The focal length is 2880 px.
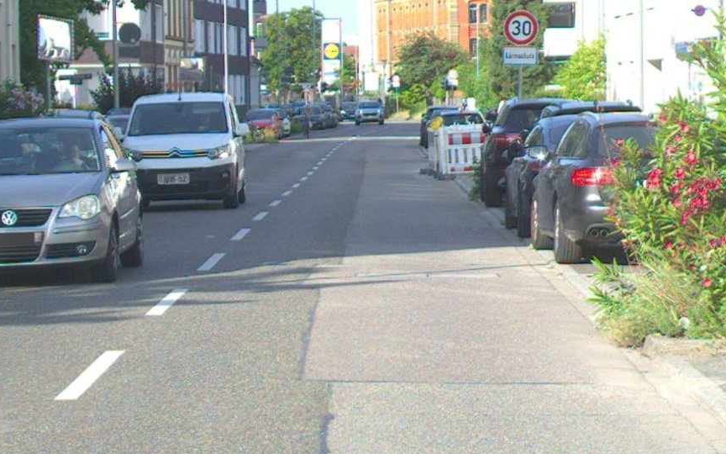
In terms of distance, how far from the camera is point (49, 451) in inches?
497

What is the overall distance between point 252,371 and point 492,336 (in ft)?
8.36

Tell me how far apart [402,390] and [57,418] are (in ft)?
6.94

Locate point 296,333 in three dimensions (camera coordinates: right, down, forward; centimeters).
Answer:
(-44, 70, 1899)

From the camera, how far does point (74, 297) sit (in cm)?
2274

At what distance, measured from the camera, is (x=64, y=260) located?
25176 millimetres

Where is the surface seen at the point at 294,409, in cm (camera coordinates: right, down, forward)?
(-34, 90, 1433)

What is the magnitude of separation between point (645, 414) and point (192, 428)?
7.63 ft

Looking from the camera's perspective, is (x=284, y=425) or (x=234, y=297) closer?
(x=284, y=425)

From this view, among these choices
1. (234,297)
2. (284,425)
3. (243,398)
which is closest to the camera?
(284,425)

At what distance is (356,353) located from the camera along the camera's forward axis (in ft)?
57.2

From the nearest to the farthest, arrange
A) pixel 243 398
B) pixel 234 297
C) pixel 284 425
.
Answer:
pixel 284 425, pixel 243 398, pixel 234 297

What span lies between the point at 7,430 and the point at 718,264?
5.74 meters

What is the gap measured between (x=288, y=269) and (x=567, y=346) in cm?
863

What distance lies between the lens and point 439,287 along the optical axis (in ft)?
77.2

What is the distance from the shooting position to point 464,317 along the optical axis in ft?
65.7

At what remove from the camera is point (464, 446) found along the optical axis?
12863mm

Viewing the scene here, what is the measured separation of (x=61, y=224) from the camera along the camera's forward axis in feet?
81.6

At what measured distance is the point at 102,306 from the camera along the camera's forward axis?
2156 centimetres

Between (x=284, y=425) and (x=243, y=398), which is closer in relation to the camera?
(x=284, y=425)

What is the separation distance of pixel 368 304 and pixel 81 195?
186 inches

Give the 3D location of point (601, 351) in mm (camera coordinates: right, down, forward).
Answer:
(1462, 756, 17667)
